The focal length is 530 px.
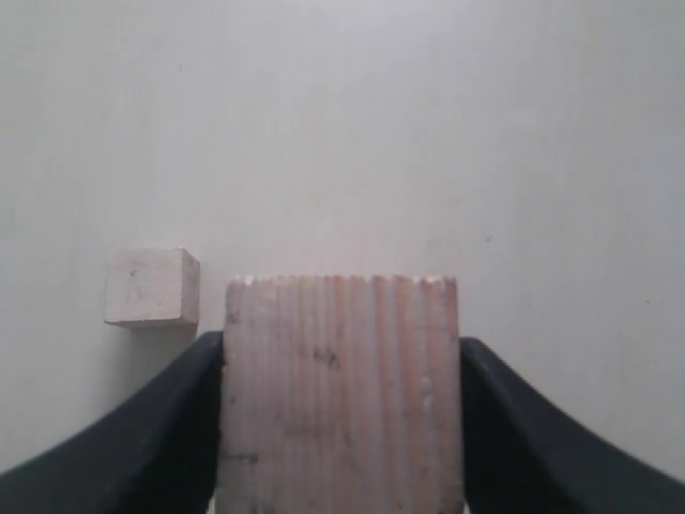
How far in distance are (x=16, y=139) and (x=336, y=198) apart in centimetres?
21.2

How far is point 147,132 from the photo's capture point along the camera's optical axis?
1.143ft

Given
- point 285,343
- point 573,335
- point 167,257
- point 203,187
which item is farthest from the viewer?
point 203,187

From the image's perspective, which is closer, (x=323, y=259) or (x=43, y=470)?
(x=43, y=470)

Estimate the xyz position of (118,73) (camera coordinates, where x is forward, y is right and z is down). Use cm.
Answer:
(36.0, -15.0, -10.8)

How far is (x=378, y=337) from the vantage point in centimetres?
10.3

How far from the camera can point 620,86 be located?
1.175ft

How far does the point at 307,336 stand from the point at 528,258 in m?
0.254

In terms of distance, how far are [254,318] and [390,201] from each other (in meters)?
0.239

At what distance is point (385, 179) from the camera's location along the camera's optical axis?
13.38 inches

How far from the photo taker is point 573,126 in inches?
13.77

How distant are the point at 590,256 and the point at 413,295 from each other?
0.260m

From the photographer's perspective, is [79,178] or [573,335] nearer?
[573,335]

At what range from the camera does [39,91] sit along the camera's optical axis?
0.356 m

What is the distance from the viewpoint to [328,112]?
0.353 m

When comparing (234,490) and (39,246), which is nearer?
(234,490)

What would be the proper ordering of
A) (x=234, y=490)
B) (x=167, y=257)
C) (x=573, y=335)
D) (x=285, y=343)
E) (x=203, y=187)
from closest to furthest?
(x=234, y=490) → (x=285, y=343) → (x=167, y=257) → (x=573, y=335) → (x=203, y=187)

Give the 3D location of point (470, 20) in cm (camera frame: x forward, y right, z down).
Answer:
(37.2, 9.1, -14.9)

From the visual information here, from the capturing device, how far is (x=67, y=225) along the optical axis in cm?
33.1

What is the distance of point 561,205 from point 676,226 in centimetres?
7.1

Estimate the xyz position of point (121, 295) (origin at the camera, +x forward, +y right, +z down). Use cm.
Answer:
(28.0, -11.6, 3.3)

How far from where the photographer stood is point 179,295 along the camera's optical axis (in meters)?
0.281

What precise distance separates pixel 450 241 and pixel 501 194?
0.046 m
